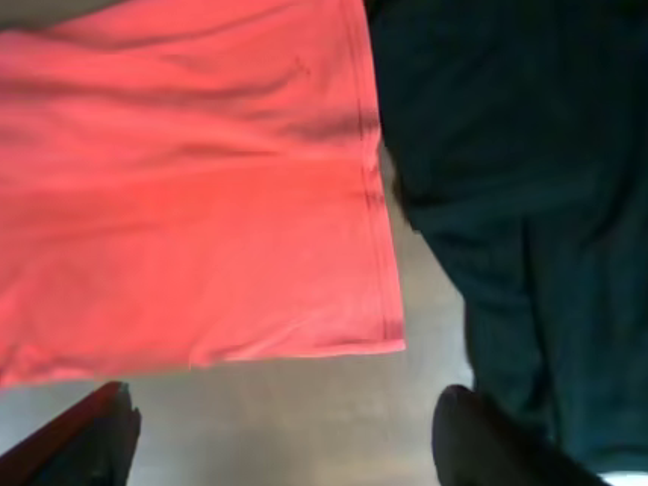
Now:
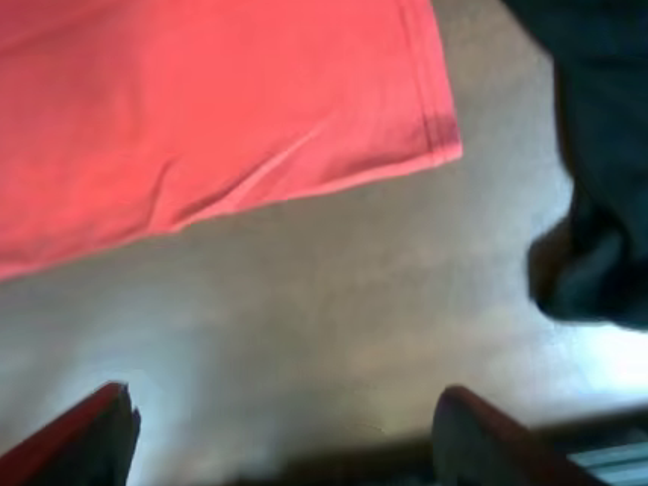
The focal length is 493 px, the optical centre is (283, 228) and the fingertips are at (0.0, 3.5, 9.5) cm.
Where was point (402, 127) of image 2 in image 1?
[368, 322]
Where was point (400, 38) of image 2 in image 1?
[373, 268]
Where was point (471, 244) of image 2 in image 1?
[407, 405]
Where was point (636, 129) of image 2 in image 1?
[508, 350]
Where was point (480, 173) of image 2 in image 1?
[416, 359]
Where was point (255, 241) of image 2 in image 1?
[260, 382]
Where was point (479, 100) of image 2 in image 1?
[419, 313]
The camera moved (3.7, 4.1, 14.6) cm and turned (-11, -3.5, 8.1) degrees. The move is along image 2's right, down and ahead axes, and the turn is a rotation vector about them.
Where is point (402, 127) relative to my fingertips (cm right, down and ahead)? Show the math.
Same point in image 1: (368, 322)
Lens distortion: small
Without the rotation = (368, 322) rotated by (11, 3.5, -8.1) degrees = (404, 212)
Parallax in y = 212 - 127 = 85 px
Pixels from centre = 212 - 228 = -16 px
Depth = (focal length * move down - pixels from centre * move ahead) / parallax = (493 * 4.1 - (-16) * 14.6) / 85 = (2021.3 - (-233.6)) / 85 = 2254.9 / 85 = 26.5 cm
Right of the camera = (x - centre x) * depth / focal length = (402 - 283) * 26.5 / 493 = 6.4 cm
Down from the camera = (y - centre y) * depth / focal length = (127 - 228) * 26.5 / 493 = -5.4 cm
Offset = (right, down, depth) - fingertips = (6.4, -5.4, 26.5) - (0.0, 3.5, 9.5) = (6.4, -8.9, 17.0) cm
If I closed now, would that point be between the fingertips? no
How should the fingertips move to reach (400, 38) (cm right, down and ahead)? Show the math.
Same point in image 1: (373, 268)
Lens distortion: small
Without the rotation = (373, 268) rotated by (11, 3.5, -8.1) degrees = (403, 158)
Parallax in y = 158 - 38 = 120 px
Pixels from centre = 158 - 228 = -70 px
Depth = (focal length * move down - pixels from centre * move ahead) / parallax = (493 * 4.1 - (-70) * 14.6) / 120 = (2021.3 - (-1022)) / 120 = 3043.3 / 120 = 25.4 cm
Right of the camera = (x - centre x) * depth / focal length = (400 - 283) * 25.4 / 493 = 6.0 cm
Down from the camera = (y - centre y) * depth / focal length = (38 - 228) * 25.4 / 493 = -9.8 cm
Offset = (right, down, depth) - fingertips = (6.0, -9.8, 25.4) - (0.0, 3.5, 9.5) = (6.0, -13.3, 15.9) cm
If I closed now, would that point be between the fingertips? no
